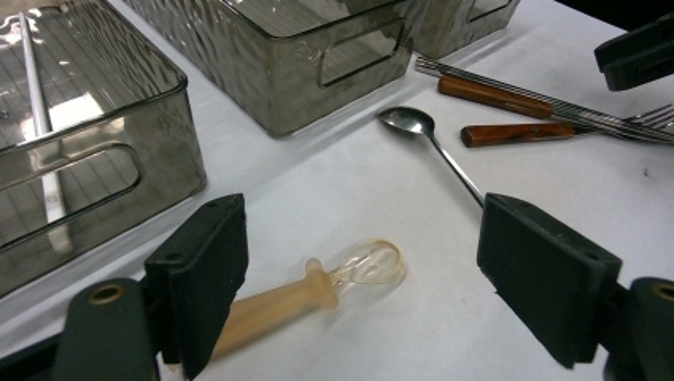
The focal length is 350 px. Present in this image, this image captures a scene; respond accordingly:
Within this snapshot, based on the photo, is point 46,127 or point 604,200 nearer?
point 46,127

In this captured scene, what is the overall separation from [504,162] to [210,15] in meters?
0.231

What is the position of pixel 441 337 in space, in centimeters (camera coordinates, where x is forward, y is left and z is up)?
(17.5, -5.3, -7.5)

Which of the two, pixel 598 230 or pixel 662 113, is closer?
pixel 598 230

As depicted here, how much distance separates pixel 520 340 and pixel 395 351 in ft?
0.225

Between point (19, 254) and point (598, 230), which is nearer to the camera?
point (19, 254)

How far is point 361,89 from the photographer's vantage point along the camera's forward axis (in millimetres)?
276

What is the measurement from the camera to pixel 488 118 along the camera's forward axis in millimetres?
291

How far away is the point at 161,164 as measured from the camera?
0.566ft

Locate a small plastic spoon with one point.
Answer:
(318, 286)

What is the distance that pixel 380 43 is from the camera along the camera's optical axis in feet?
1.065

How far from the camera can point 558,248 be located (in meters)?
0.071

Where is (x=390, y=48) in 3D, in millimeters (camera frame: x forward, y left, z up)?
(270, -42, 112)

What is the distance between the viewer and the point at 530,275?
79 mm

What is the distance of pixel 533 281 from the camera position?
7.8 cm

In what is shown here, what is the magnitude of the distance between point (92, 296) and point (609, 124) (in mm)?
367

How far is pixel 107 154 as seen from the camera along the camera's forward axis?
0.216m

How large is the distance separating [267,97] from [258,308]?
129 millimetres
